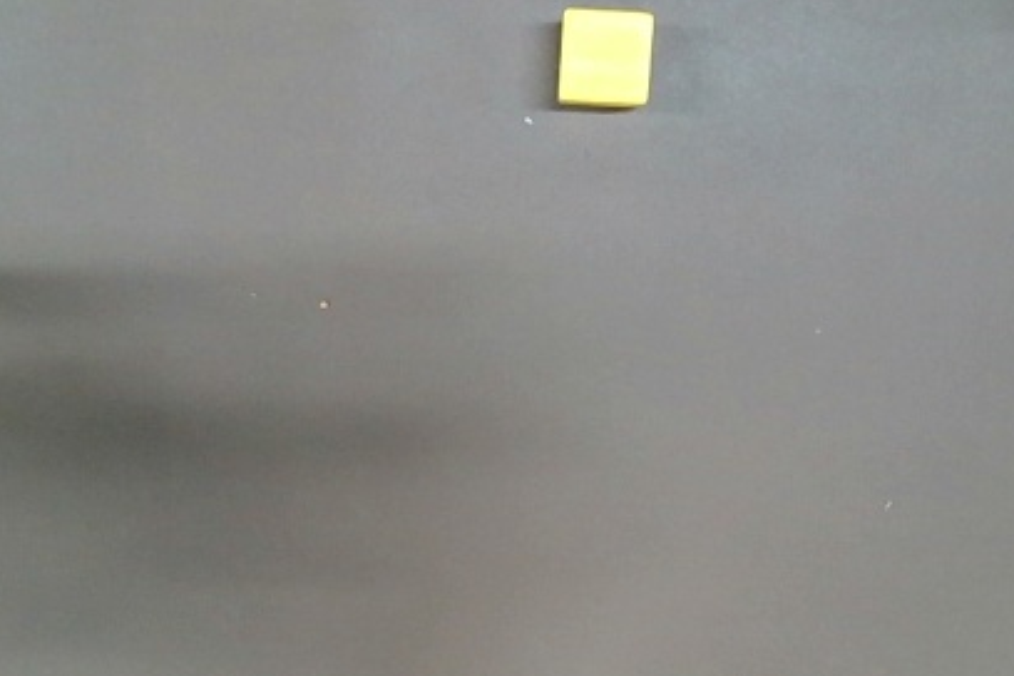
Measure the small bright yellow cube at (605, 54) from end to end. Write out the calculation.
Physical size ≈ 5.0 cm
Edge pixels: (603, 104), (608, 10)
Apparent size = √((608 - 603)² + (104 - 10)²) = 94 px
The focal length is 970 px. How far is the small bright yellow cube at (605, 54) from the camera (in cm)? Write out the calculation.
Depth = focal length × physical size / apparent size = 970 × 5.0 / 94 = 51.6 cm
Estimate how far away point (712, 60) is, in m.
0.573
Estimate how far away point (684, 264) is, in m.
0.599
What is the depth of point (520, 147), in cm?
58.7
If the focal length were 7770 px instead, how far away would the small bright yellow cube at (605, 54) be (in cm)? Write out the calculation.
Depth = focal length × physical size / apparent size = 7770 × 5.0 / 94 = 413.3 cm
